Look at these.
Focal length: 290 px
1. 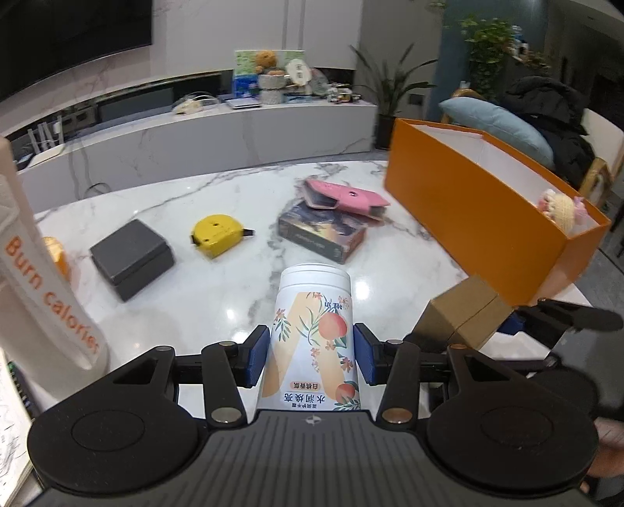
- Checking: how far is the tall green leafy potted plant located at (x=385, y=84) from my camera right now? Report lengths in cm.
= 143.3
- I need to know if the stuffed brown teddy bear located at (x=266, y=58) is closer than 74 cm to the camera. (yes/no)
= no
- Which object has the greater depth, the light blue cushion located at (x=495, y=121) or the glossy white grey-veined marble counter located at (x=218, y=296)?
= light blue cushion
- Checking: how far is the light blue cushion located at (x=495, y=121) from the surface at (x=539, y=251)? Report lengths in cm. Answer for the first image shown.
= 70.8
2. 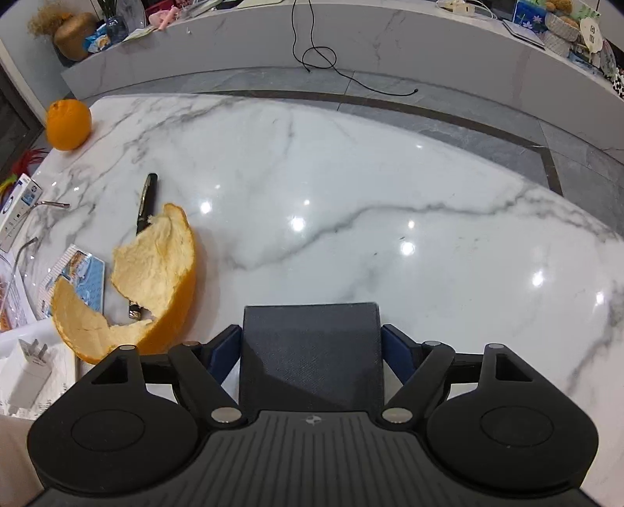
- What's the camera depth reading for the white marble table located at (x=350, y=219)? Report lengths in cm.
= 20.1
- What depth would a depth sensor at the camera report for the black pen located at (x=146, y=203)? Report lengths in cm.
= 21.7
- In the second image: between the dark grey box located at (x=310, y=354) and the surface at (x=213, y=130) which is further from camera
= surface at (x=213, y=130)
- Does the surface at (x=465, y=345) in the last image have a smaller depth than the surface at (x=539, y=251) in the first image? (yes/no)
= yes
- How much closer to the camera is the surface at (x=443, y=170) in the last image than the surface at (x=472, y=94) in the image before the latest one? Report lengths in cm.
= 62.3
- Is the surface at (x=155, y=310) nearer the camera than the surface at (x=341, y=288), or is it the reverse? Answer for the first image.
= surface at (x=341, y=288)
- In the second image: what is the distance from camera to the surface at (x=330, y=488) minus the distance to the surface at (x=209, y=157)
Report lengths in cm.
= -20.4
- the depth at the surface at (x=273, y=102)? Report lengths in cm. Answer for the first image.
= 126.1
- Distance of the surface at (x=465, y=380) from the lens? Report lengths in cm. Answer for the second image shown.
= 8.3
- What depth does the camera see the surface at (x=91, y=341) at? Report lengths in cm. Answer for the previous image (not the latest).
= 13.2
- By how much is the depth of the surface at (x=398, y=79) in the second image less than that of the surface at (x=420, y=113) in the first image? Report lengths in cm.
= 95.7
